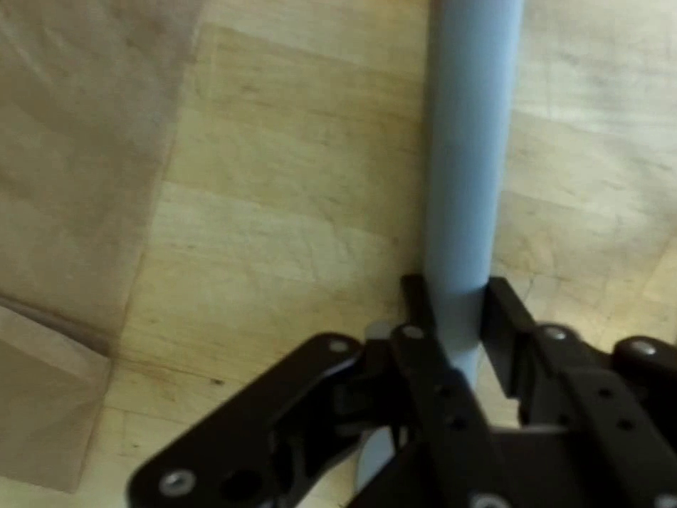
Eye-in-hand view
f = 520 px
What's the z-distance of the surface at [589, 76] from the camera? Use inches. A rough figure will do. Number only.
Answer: 6
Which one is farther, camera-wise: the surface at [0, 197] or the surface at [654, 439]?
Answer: surface at [0, 197]
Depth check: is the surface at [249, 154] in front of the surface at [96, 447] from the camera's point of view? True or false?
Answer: true
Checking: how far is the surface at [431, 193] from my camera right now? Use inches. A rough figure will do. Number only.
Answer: 6
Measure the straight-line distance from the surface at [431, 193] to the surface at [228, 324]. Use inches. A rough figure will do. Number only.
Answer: 3
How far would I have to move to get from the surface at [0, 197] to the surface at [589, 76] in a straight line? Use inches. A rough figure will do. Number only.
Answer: 7
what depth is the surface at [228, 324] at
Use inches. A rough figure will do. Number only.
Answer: 7
